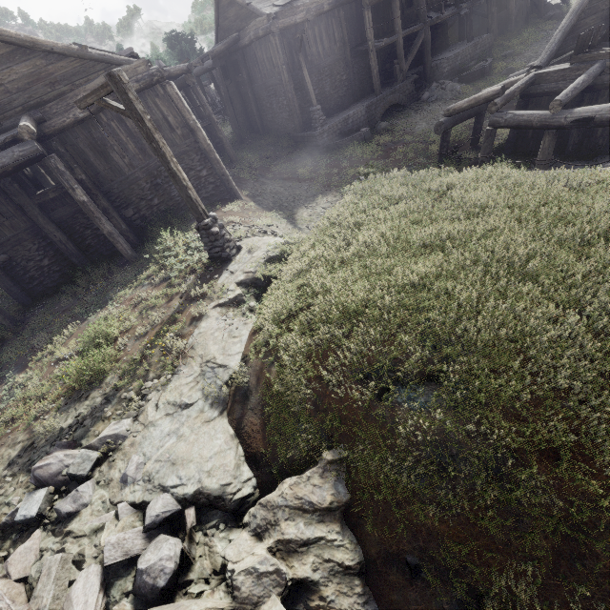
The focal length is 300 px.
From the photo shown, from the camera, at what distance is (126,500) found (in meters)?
4.48

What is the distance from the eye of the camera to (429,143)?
17.0m

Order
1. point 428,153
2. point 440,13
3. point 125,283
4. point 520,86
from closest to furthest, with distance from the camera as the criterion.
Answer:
point 125,283
point 520,86
point 428,153
point 440,13

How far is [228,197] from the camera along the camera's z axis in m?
14.5

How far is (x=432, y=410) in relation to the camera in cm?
375

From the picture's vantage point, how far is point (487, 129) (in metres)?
12.3

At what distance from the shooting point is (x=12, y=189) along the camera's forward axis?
1080cm

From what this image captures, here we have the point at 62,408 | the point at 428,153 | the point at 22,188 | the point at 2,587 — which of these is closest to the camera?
the point at 2,587

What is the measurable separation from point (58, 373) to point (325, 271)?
22.3 ft

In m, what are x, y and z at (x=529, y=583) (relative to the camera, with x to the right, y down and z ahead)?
(2.20, 2.73, 2.98)

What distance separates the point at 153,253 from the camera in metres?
11.1

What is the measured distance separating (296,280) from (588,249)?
14.9 feet

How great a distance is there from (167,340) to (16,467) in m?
3.31

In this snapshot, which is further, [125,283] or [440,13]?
[440,13]

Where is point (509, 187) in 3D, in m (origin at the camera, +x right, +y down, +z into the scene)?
(3.90, -2.24, 5.82)

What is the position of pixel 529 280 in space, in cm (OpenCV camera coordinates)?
(312, -34, 425)

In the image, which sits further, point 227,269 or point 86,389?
point 227,269

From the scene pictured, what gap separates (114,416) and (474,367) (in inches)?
239

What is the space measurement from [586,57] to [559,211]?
10.9 meters

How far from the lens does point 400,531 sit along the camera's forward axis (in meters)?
3.47

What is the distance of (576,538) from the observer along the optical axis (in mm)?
2914

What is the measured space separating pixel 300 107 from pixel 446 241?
1896cm
